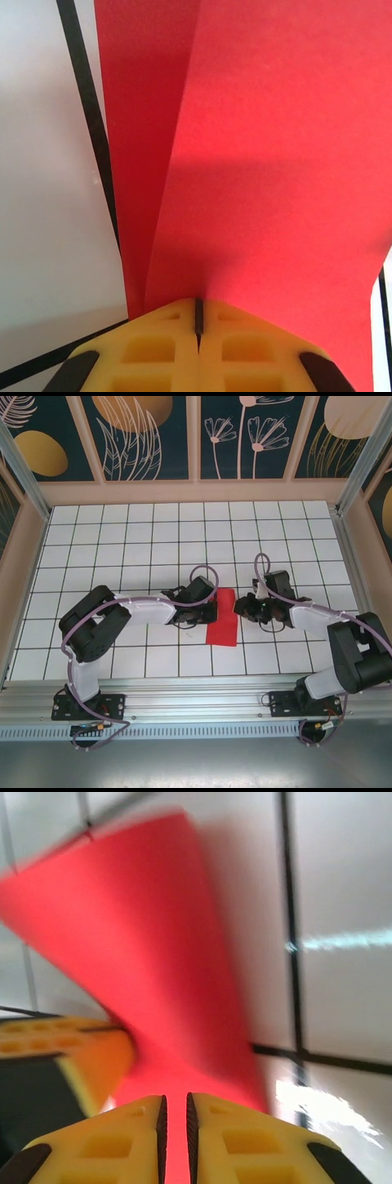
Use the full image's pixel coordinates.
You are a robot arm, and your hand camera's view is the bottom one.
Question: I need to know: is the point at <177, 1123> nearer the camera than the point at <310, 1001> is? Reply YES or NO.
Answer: NO.

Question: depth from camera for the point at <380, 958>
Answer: From the look of it, the point at <380, 958> is 85 millimeters from the camera.

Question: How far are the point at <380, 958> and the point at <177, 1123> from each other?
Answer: The 3D distance between the point at <380, 958> and the point at <177, 1123> comes to 107 millimeters.

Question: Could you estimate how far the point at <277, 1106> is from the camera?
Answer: From the lens, the point at <277, 1106> is about 112 millimeters away.

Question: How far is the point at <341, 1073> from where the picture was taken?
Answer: From the lens, the point at <341, 1073> is about 96 millimeters away.

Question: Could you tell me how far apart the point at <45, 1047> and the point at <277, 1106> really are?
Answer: The distance separating the point at <45, 1047> and the point at <277, 1106> is roughly 95 millimeters.

